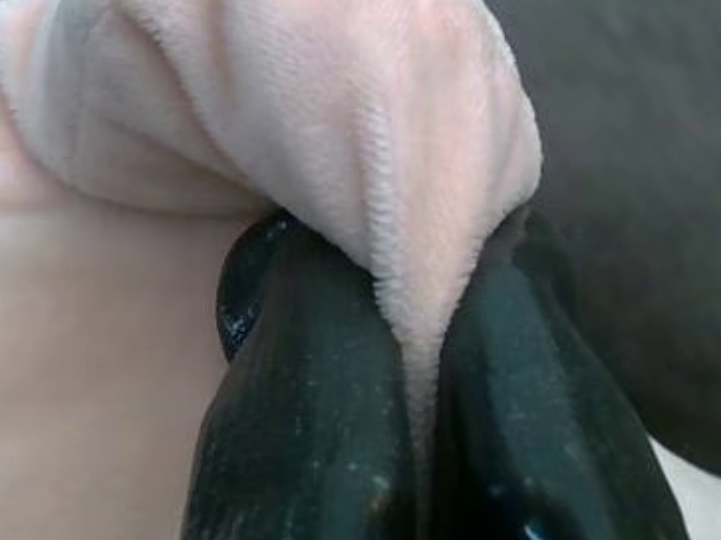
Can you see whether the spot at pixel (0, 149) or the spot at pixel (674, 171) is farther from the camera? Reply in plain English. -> Farther: the spot at pixel (674, 171)
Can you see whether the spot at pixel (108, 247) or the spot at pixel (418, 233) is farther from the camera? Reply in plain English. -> Farther: the spot at pixel (108, 247)
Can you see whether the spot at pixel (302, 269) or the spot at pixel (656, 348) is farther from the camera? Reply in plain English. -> Farther: the spot at pixel (656, 348)
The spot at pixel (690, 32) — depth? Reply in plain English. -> Maybe 41.5 cm.
